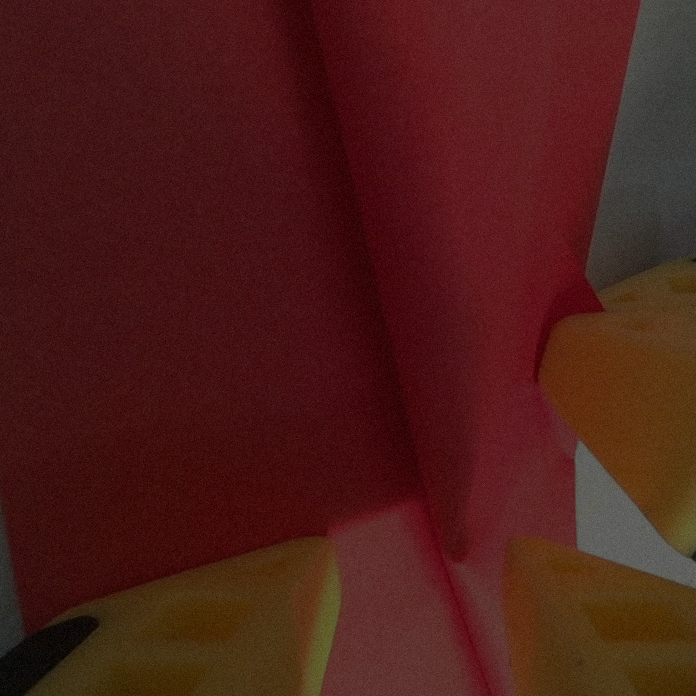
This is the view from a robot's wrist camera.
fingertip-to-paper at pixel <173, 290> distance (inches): 2.2
